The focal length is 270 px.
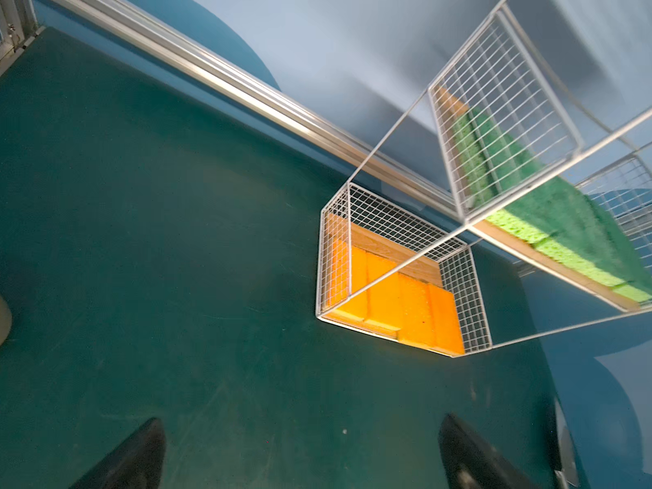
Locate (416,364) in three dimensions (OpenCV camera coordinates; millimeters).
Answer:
(148, 188, 461)

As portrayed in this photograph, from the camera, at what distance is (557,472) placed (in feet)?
1.74

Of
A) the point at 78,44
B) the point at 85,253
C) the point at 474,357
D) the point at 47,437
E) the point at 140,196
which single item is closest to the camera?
the point at 47,437

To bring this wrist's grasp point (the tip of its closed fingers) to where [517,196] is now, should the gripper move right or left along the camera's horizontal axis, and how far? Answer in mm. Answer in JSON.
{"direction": "right", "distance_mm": 139}

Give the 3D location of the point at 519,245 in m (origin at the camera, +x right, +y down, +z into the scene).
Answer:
(0.164, 0.001, 0.250)

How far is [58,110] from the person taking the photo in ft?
1.06

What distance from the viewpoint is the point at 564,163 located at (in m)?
0.18

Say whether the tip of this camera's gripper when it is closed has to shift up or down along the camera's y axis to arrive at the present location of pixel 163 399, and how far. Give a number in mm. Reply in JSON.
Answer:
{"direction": "down", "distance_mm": 91}

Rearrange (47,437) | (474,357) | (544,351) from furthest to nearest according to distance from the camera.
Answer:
(544,351) > (474,357) > (47,437)

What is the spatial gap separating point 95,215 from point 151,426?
0.31 metres

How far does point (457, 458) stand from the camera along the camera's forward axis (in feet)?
0.27

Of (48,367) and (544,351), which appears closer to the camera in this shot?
(48,367)

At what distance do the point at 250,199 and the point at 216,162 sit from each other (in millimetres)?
74

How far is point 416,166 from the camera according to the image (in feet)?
1.87

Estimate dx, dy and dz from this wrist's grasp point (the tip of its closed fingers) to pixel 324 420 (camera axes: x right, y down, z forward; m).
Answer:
(0.004, 0.152, 0.244)

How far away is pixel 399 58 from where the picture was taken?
43.2cm

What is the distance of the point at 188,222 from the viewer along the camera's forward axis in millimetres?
350

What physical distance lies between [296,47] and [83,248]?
375 mm

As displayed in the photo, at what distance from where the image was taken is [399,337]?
1.439 feet

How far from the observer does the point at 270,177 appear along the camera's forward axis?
0.46 metres

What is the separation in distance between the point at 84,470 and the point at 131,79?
0.46m

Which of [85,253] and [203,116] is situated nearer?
[85,253]

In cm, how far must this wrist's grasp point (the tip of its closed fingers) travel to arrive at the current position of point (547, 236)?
24.8

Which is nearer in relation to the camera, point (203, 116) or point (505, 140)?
point (505, 140)

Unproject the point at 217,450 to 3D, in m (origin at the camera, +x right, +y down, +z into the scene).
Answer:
(-0.112, 0.198, 0.262)

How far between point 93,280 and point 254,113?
335 mm

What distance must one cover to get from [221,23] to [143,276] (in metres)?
0.34
